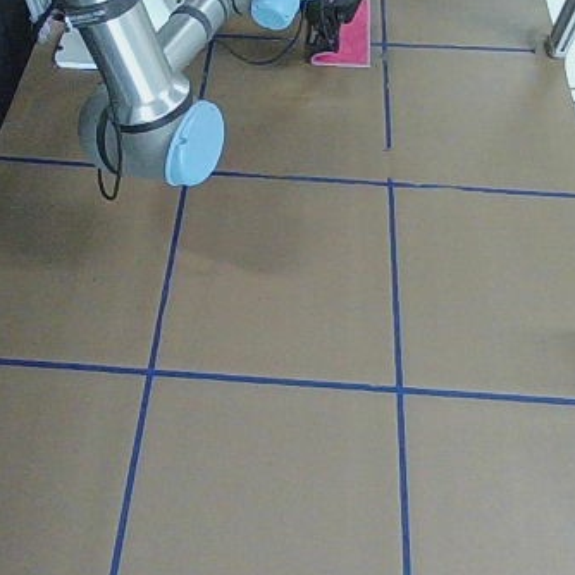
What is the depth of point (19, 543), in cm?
88.5
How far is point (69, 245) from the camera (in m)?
1.16
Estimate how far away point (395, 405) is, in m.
1.00
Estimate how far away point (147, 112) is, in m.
0.80
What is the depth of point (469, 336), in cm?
105.8
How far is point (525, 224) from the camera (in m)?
1.19
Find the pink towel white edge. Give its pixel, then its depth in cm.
(355, 50), 144.6 cm
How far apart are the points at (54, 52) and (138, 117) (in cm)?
75.3
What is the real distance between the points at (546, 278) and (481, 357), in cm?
20.4
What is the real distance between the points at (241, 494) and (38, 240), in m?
0.58
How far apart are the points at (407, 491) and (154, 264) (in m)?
0.55
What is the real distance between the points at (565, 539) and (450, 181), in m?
0.62
